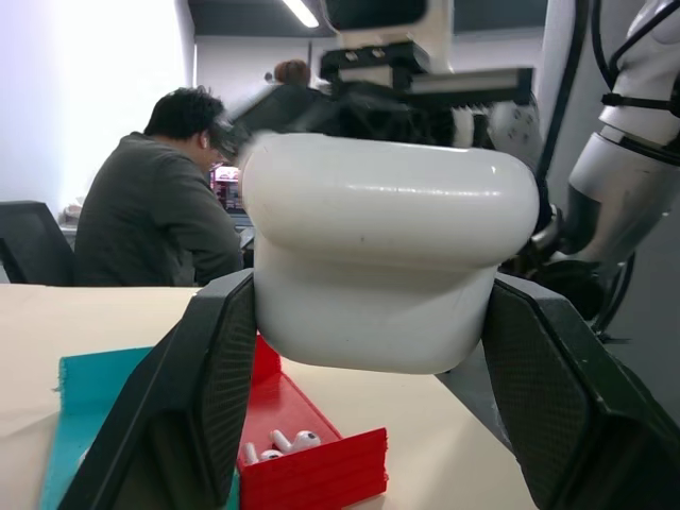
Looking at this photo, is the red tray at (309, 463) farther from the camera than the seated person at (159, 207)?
no
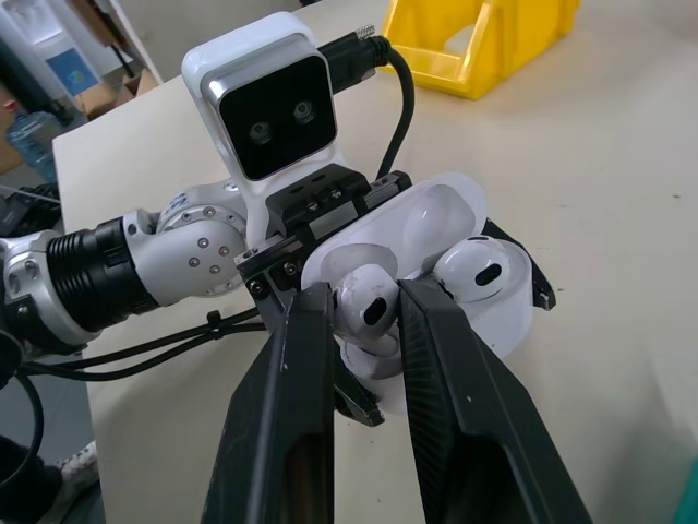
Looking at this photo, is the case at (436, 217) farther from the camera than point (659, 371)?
no
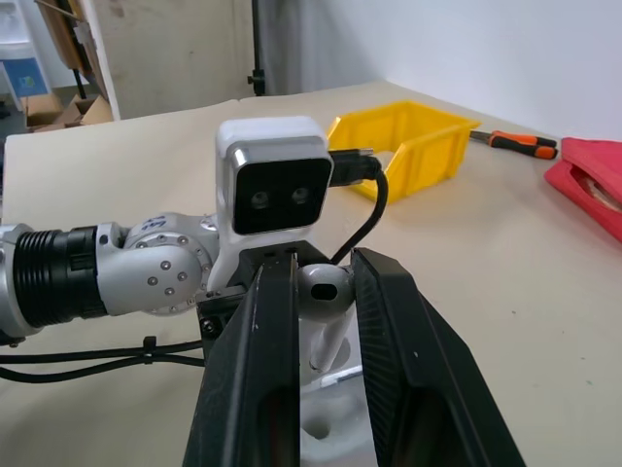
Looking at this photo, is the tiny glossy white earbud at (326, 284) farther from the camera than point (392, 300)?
yes
